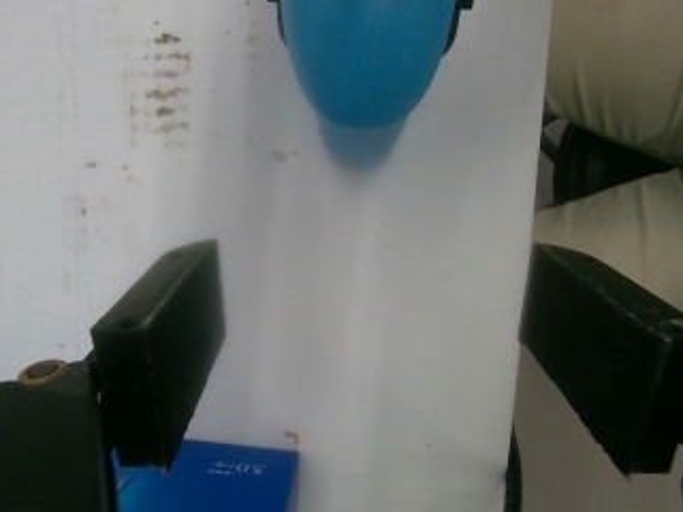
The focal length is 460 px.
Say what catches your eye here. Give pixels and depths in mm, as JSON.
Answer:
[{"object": "bottle", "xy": [366, 58], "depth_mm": 130}]

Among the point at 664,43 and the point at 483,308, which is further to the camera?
the point at 664,43

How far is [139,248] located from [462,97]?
9.04 inches

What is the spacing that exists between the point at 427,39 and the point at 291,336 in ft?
0.71

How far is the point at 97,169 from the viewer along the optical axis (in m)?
0.30

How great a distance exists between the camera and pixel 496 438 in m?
0.31

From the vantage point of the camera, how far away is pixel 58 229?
0.30m

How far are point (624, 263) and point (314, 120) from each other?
31.3 centimetres

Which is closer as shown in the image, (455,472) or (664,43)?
(455,472)

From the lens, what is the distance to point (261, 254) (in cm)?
30.1

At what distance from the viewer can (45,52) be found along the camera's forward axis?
29.1 centimetres

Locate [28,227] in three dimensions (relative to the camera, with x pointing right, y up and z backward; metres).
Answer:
(-0.211, 0.019, -0.302)

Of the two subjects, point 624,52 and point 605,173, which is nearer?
point 624,52

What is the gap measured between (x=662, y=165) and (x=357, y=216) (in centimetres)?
39.4

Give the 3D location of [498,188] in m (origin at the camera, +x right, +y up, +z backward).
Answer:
(0.099, 0.042, -0.295)

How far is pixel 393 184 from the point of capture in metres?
0.29

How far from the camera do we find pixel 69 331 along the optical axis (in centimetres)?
30.9

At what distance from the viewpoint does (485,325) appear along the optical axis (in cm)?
30.3
